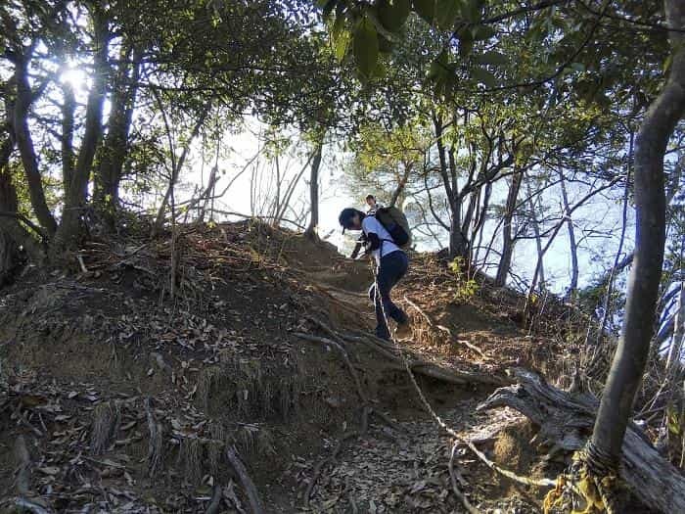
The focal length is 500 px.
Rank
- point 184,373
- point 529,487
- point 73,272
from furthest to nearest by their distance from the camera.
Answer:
1. point 73,272
2. point 184,373
3. point 529,487

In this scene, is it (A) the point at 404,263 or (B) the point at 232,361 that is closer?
(B) the point at 232,361

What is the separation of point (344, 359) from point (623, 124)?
5471 mm

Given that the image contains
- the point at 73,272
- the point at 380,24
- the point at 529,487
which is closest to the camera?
the point at 380,24

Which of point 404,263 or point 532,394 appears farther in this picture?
point 404,263

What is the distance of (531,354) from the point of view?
6.65 meters

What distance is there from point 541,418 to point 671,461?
78 cm

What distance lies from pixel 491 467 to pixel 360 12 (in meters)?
3.34

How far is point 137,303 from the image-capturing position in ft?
16.6

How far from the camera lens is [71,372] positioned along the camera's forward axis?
4234mm

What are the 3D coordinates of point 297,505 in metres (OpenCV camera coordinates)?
(-0.33, 1.86, 3.73)

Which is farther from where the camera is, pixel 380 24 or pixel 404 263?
pixel 404 263

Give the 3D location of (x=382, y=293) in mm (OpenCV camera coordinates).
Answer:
(454, 415, 5723)

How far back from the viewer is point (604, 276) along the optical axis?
9.48 m

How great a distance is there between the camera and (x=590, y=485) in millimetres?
2693

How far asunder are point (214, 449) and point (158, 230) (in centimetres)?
342

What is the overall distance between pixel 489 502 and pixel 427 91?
3.41 m

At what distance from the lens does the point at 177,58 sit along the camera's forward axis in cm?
545

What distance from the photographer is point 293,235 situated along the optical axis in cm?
1021

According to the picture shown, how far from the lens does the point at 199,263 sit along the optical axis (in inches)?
237

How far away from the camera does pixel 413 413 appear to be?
17.0ft

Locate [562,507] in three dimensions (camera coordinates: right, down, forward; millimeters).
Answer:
(1280, 1460, 2908)

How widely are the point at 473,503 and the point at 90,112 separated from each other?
557 cm
